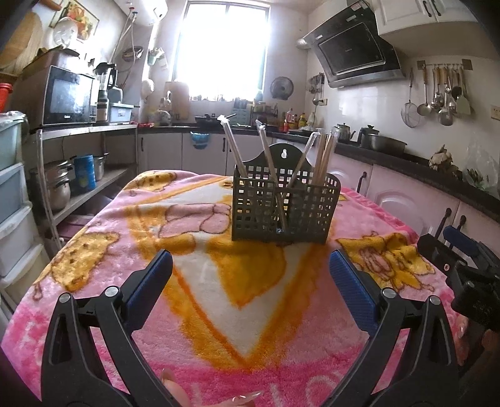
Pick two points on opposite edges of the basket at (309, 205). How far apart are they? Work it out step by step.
Actual size: about 17.8 cm
Edge pixels: (284, 242), (288, 144)
Apparent size = sqrt((288 - 284)^2 + (242 - 144)^2) = 98 px
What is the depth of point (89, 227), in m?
0.28
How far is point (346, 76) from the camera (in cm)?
124.3
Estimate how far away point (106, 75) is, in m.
0.78
